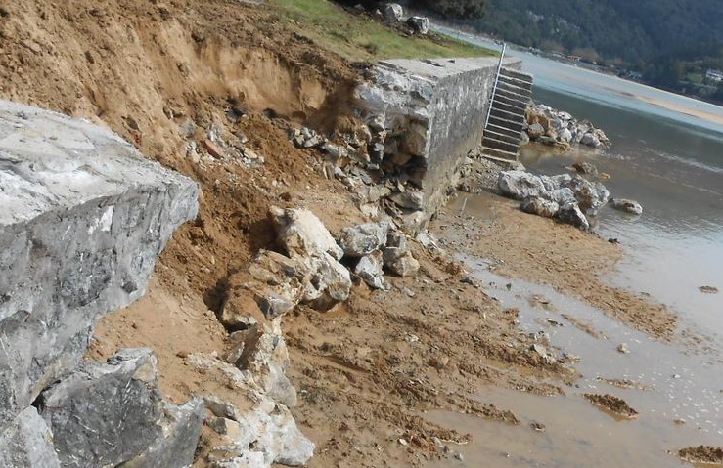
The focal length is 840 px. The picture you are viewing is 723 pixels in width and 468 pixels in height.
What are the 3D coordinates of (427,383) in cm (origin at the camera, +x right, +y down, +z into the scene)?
(52, 116, 661)

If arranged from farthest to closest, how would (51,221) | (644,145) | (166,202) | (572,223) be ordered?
(644,145)
(572,223)
(166,202)
(51,221)

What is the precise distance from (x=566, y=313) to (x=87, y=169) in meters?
6.67

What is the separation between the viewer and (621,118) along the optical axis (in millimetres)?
36357

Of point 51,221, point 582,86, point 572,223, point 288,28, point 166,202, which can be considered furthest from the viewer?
point 582,86

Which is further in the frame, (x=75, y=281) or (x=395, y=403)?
(x=395, y=403)

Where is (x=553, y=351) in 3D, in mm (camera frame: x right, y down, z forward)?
(1822, 1116, 7917)

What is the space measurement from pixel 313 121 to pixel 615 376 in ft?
14.5

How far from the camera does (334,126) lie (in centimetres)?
976

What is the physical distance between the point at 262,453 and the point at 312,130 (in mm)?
5418

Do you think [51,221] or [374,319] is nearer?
[51,221]

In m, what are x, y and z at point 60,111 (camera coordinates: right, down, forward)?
(-2.07, -0.85, 6.04)

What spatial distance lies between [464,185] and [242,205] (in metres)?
7.55

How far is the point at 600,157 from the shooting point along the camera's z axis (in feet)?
74.4

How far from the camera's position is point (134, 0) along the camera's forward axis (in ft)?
27.8

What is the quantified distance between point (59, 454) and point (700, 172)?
23989 millimetres

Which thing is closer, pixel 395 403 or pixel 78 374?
pixel 78 374

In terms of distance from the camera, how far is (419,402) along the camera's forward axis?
6.31 metres

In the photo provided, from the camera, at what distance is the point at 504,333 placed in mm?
7958

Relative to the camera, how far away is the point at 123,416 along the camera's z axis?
358cm

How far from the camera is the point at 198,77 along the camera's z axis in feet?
28.0

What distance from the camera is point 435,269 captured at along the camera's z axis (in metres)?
9.10

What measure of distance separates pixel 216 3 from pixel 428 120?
3.04m
